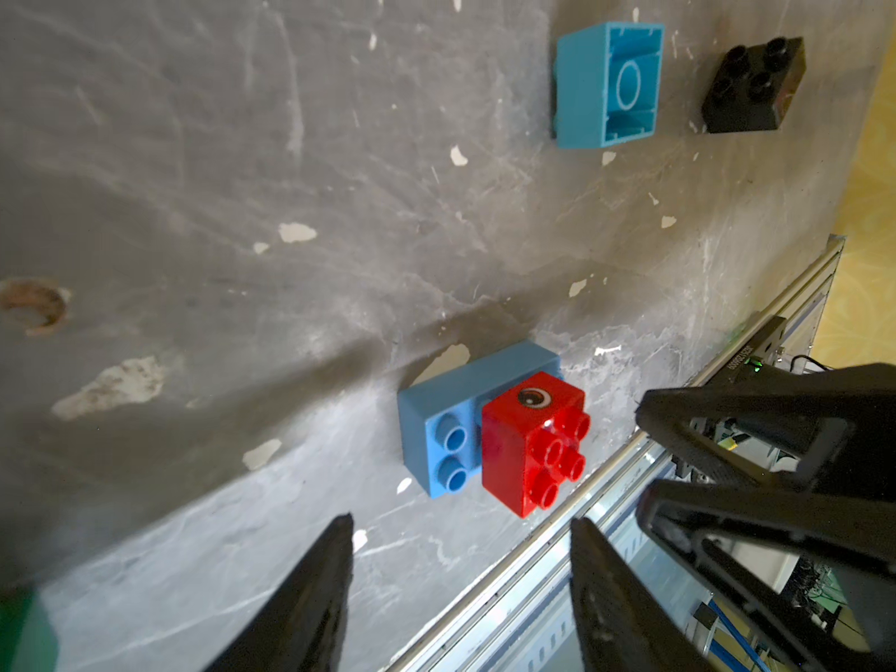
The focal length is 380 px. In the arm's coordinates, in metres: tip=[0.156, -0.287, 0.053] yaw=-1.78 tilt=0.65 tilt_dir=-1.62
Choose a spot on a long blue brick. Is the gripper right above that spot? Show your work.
Long blue brick: pixel (439, 418)
Spot straight below the gripper: (374, 439)
Offset right in the image ≈ 0.015 m
Offset up in the image ≈ 0.012 m
Image right, in the arm's axes = (cos(yaw), sin(yaw)) = (cos(-1.78), sin(-1.78)) = (-0.208, -0.978)
Image up, in the arm's axes = (-sin(yaw), cos(yaw)) = (0.978, -0.208)
Move = offset right × image right + offset up × image up = 0.015 × (-0.208, -0.978) + 0.012 × (0.978, -0.208) = (0.009, -0.017) m
Target = tip + move = (0.156, -0.287) + (0.009, -0.017) = (0.165, -0.304) m
Distance to move = √(0.009² + (-0.017)²) = 0.019 m
Lined up (within 0.02 m)? 0.019 < 0.02, so yes
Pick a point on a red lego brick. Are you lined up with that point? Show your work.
Red lego brick: pixel (535, 441)
Spot straight below the gripper: (374, 439)
Offset right in the image ≈ 0.033 m
Offset up in the image ≈ 0.010 m
Image right, in the arm's axes = (cos(yaw), sin(yaw)) = (cos(-1.78), sin(-1.78)) = (-0.208, -0.978)
Image up, in the arm's axes = (-sin(yaw), cos(yaw)) = (0.978, -0.208)
Move = offset right × image right + offset up × image up = 0.033 × (-0.208, -0.978) + 0.010 × (0.978, -0.208) = (0.003, -0.034) m
Target = tip + move = (0.156, -0.287) + (0.003, -0.034) = (0.159, -0.321) m
Distance to move = √(0.003² + (-0.034)²) = 0.034 m
Lined up (within 0.02 m)? 0.034 ≥ 0.02, so no
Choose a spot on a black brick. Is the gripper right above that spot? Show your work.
Black brick: pixel (753, 84)
Spot straight below the gripper: (374, 439)
Offset right in the image ≈ 0.198 m
Offset up in the image ≈ 0.117 m
Image right, in the arm's axes = (cos(yaw), sin(yaw)) = (cos(-1.78), sin(-1.78)) = (-0.208, -0.978)
Image up, in the arm's axes = (-sin(yaw), cos(yaw)) = (0.978, -0.208)
Move = offset right × image right + offset up × image up = 0.198 × (-0.208, -0.978) + 0.117 × (0.978, -0.208) = (0.073, -0.218) m
Target = tip + move = (0.156, -0.287) + (0.073, -0.218) = (0.229, -0.505) m
Distance to move = √(0.073² + (-0.218)²) = 0.230 m
Lined up (within 0.02 m)? 0.230 ≥ 0.02, so no
